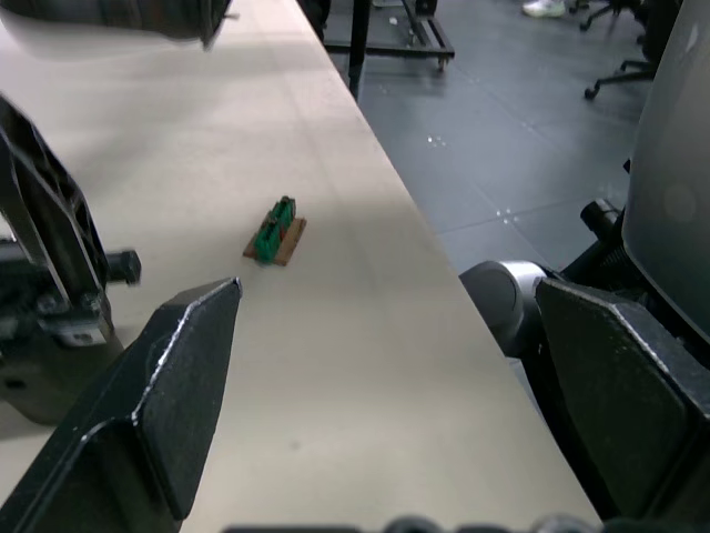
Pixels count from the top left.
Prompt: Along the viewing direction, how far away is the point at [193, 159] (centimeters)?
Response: 32.8 cm.

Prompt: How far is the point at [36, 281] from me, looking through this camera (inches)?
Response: 6.2 in.

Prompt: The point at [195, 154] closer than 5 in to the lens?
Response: Nope.

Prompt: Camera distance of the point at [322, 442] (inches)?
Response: 7.7 in.

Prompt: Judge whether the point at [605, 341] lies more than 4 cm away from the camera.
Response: Yep.

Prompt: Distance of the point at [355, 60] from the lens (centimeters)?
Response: 95.1 cm.

